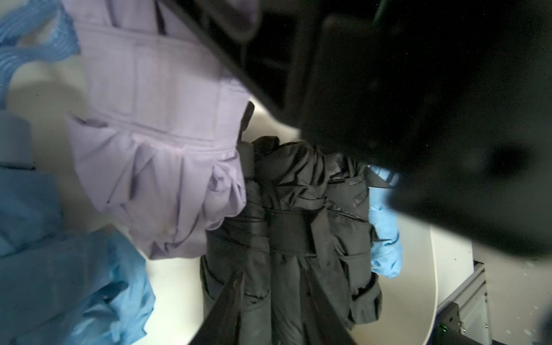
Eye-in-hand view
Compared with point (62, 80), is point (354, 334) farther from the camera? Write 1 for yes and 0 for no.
1

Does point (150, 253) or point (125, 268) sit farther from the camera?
point (125, 268)

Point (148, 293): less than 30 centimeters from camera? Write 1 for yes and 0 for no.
1

